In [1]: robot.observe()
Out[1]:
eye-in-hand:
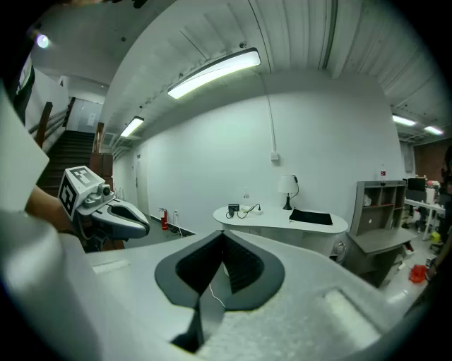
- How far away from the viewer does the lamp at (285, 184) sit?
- About 952 millimeters
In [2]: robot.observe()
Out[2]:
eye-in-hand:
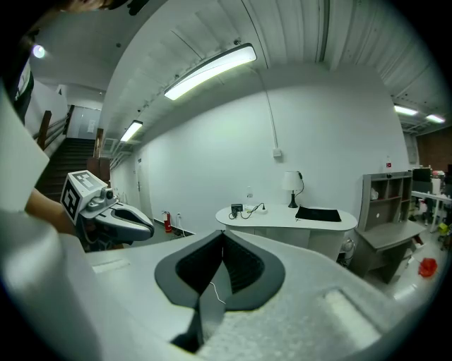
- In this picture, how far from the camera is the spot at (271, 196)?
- About 1155 millimeters
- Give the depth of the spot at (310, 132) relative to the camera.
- About 907 millimeters
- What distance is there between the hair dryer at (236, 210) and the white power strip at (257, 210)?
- About 197 millimeters
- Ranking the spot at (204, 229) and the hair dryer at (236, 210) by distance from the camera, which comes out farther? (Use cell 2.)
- The spot at (204, 229)
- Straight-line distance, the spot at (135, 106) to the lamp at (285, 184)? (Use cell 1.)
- About 2975 millimeters
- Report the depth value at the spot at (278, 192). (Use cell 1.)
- About 1147 millimeters
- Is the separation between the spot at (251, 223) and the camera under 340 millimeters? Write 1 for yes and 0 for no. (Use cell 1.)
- 0
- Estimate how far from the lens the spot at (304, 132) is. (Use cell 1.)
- About 977 millimeters
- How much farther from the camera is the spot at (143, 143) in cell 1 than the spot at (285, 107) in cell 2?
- 1740 millimeters
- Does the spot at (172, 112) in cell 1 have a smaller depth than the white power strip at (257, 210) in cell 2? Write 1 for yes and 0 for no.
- 0
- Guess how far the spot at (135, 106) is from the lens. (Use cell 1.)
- About 1566 millimeters
